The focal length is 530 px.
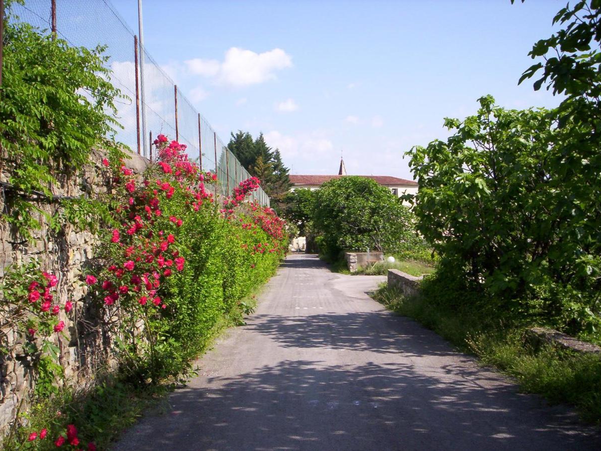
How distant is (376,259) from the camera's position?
2743 cm

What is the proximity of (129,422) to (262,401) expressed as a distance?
4.84 ft

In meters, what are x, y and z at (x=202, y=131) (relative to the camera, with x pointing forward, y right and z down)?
(14.65, -2.70, -2.59)

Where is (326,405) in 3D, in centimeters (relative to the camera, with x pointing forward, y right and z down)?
(582, 29, 196)

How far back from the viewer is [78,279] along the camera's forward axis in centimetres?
553

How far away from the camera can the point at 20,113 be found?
419cm

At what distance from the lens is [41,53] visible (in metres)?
4.88

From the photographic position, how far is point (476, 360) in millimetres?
7838

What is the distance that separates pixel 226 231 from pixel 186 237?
10.6 feet

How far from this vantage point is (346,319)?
12.0 meters

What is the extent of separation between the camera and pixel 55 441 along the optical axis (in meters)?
4.18

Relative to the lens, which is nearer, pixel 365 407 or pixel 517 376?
pixel 365 407

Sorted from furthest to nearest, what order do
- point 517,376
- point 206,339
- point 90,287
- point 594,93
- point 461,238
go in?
1. point 461,238
2. point 206,339
3. point 517,376
4. point 90,287
5. point 594,93

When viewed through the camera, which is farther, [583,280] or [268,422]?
[583,280]

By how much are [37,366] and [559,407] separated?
16.7ft

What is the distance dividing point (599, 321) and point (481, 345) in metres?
1.63

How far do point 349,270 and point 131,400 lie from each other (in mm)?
21521

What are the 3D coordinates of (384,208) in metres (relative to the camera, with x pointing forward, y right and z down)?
(29.58, 4.65, -0.96)

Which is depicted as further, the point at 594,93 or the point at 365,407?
the point at 365,407

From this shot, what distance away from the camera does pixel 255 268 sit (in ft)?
53.9

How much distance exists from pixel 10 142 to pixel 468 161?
717cm

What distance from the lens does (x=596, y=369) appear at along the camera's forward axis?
5.76 meters

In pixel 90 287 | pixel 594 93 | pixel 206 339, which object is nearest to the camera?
pixel 594 93
